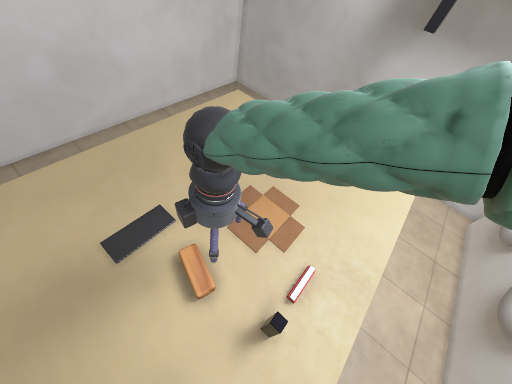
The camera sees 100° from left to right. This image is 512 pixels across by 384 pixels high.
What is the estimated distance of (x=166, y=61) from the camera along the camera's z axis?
201.9 centimetres

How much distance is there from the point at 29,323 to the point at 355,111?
0.701 meters

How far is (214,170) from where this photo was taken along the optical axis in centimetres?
26.2

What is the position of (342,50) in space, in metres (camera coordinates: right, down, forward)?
(0.779, -1.274, 1.930)

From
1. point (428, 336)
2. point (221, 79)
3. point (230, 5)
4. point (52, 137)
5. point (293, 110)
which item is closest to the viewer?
point (293, 110)

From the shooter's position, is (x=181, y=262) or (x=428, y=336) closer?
(x=181, y=262)

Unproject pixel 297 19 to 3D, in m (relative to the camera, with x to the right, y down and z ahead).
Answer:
(0.393, -1.632, 2.028)

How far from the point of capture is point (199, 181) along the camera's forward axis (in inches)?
10.65

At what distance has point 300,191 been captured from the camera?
79.5 cm

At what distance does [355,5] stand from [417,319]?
233.4 cm

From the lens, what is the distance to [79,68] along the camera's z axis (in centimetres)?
155.9

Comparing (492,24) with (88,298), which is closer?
(88,298)

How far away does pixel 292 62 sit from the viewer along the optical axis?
228.1cm

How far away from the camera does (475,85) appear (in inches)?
3.91

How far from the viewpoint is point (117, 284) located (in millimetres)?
517

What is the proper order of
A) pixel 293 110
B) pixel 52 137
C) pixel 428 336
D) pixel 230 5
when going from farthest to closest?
pixel 230 5 > pixel 52 137 > pixel 428 336 > pixel 293 110

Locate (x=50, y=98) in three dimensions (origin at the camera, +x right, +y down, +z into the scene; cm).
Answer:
(-147.1, -66.9, 153.5)

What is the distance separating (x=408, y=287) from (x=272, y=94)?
2.367 metres

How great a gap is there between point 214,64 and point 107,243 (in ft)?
8.167

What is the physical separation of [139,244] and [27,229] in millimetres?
288

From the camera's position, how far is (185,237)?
61.6 centimetres

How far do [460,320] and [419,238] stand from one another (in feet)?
1.973

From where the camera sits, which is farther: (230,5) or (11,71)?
(230,5)
